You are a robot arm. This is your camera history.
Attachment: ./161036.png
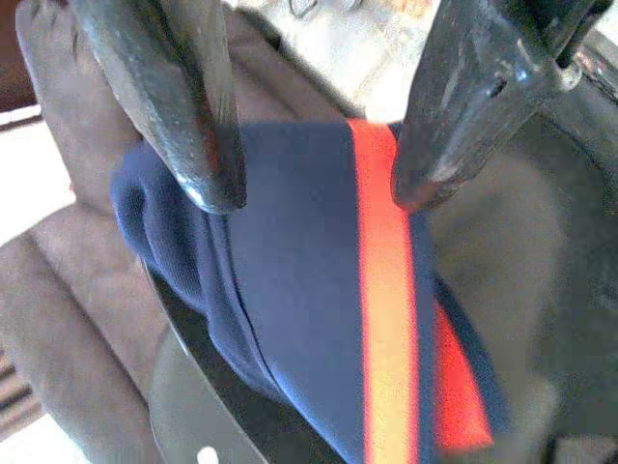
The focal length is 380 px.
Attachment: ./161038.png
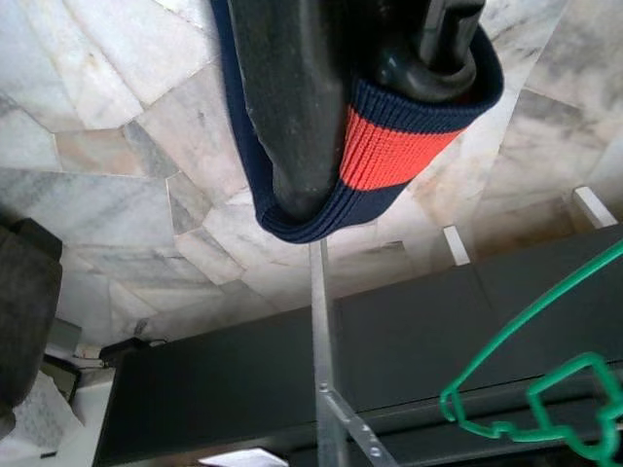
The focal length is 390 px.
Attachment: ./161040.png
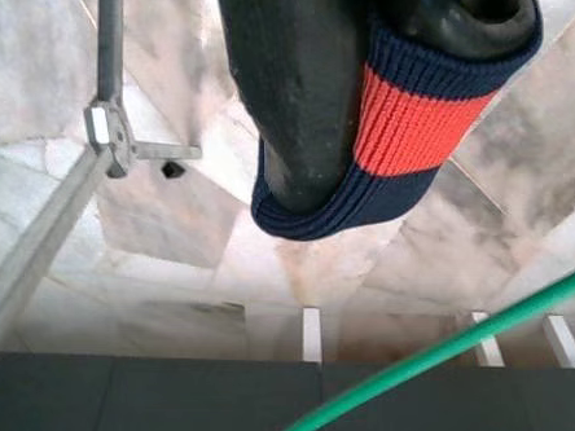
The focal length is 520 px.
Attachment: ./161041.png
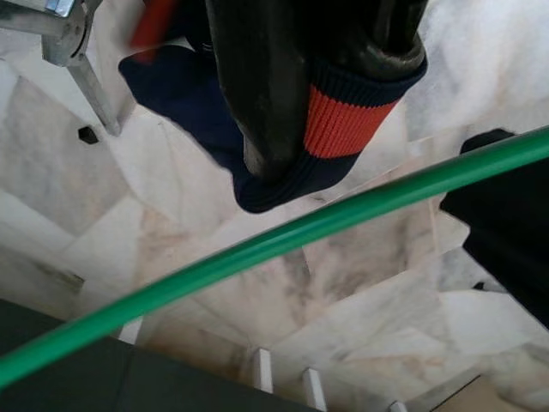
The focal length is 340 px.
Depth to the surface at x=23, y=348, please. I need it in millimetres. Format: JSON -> {"estimate_mm": 92}
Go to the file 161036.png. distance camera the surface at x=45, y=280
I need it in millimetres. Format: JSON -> {"estimate_mm": 883}
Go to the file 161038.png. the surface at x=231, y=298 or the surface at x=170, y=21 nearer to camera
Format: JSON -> {"estimate": "surface at x=170, y=21"}
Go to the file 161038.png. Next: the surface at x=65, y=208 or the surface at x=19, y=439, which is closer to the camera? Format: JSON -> {"estimate": "surface at x=65, y=208"}
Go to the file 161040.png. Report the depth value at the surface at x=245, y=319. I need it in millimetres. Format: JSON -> {"estimate_mm": 1126}
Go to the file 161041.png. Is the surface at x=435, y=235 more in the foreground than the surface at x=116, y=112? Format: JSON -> {"estimate": false}
